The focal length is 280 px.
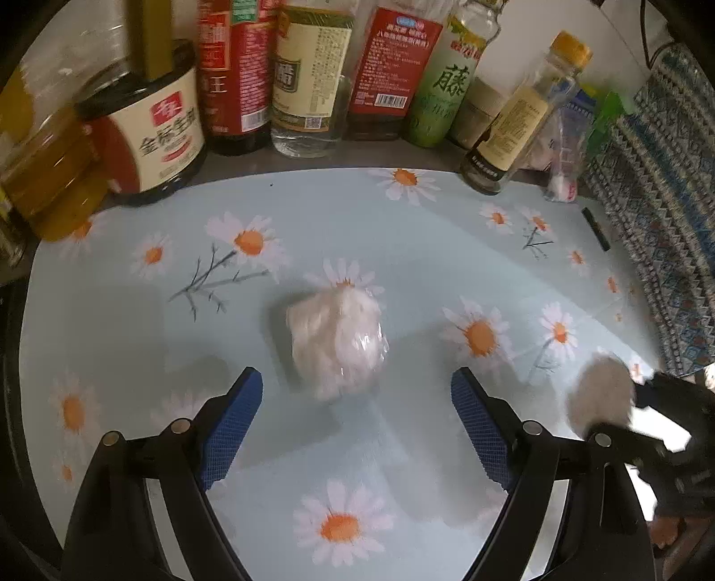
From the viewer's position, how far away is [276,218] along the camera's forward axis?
189mm

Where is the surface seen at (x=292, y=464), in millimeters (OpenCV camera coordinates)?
(-37, 92, 131)

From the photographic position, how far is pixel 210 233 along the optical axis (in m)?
0.17

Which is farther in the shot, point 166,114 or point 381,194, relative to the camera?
point 381,194

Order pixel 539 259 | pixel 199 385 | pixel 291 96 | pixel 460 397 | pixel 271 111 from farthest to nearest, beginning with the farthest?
pixel 539 259 > pixel 271 111 > pixel 291 96 > pixel 199 385 > pixel 460 397

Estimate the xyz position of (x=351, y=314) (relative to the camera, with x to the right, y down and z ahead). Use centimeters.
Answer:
(-0.4, 0.8, 12.7)

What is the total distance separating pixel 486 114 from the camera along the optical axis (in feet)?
0.76

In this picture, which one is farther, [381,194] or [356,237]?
[381,194]

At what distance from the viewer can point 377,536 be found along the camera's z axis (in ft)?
0.40

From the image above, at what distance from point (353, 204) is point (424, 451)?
0.18 m

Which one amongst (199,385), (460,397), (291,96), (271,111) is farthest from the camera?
(271,111)

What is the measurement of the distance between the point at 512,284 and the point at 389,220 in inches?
4.79

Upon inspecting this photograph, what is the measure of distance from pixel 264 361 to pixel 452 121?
28.8 centimetres

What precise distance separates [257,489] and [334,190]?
8.56 inches

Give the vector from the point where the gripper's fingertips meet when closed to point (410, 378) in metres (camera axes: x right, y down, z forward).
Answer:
(0.032, 0.015, 0.035)

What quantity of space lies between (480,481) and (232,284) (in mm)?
214

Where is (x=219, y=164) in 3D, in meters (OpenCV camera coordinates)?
(-0.122, -0.117, 0.198)

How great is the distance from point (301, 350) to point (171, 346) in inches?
3.38

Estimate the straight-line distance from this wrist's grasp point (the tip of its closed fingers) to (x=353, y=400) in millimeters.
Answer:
34

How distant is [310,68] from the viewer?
0.439ft

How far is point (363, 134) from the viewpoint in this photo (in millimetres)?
237

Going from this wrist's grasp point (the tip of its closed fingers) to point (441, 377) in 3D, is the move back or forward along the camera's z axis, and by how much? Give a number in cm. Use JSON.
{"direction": "forward", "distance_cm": 4.0}

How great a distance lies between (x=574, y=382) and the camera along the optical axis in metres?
0.20

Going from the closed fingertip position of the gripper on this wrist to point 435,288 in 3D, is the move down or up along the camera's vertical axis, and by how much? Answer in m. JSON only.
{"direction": "up", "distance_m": 0.042}

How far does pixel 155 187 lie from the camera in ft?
0.52

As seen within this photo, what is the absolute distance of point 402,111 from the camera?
22.0 centimetres
